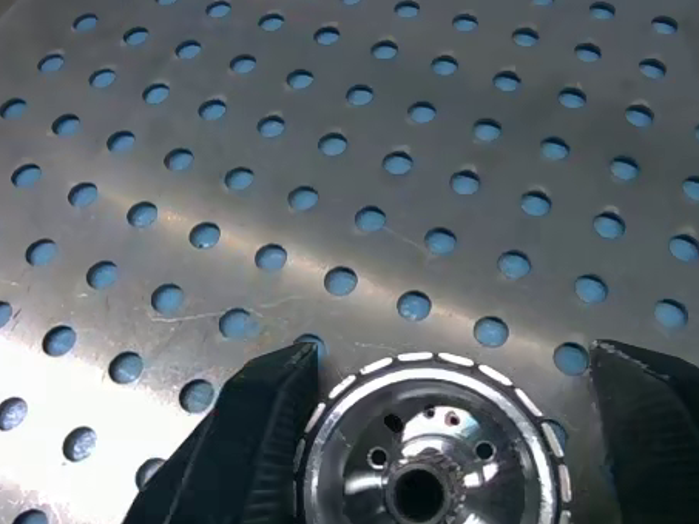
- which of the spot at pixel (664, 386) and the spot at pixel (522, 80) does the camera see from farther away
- The spot at pixel (522, 80) lies farther out.
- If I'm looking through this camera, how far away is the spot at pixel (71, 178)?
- It's 14.0 cm away.
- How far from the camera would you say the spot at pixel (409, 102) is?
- Around 14.4 cm.
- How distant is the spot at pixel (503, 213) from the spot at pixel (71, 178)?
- Approximately 9.6 cm.
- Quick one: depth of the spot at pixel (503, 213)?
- Roughly 12.7 cm from the viewpoint.
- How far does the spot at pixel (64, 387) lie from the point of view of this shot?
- Its depth is about 11.5 cm.
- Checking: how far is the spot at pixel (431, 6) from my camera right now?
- Estimated at 16.0 cm.
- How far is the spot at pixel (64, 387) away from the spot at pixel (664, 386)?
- Around 10.3 cm.
